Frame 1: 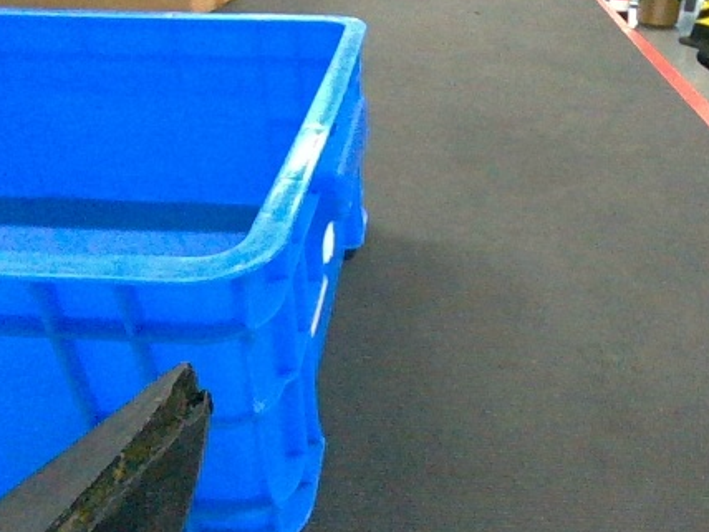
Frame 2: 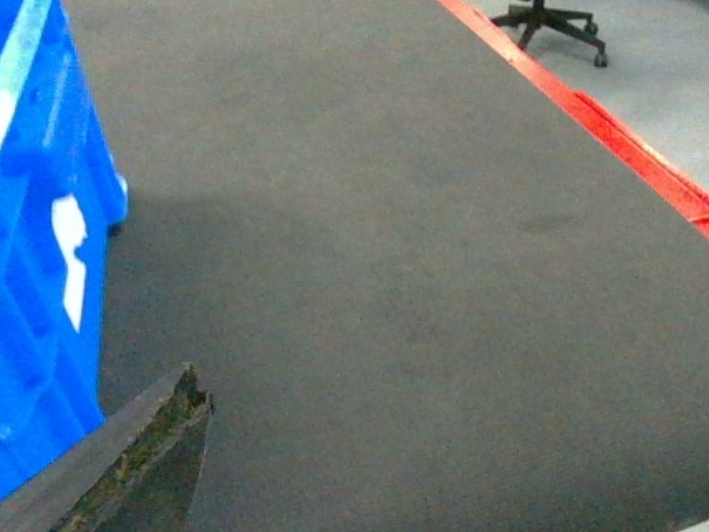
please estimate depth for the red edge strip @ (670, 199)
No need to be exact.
50 cm

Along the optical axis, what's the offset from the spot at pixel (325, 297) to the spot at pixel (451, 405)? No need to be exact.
-7 cm

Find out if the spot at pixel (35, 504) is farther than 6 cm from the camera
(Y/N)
Y

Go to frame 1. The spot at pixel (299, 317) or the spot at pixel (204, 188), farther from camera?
The spot at pixel (204, 188)

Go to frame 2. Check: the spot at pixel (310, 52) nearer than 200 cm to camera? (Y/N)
Y

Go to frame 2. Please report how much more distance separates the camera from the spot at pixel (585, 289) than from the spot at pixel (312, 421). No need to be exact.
6 cm

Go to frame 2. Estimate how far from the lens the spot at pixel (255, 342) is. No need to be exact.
40 cm

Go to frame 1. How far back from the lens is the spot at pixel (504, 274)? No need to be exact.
51 cm

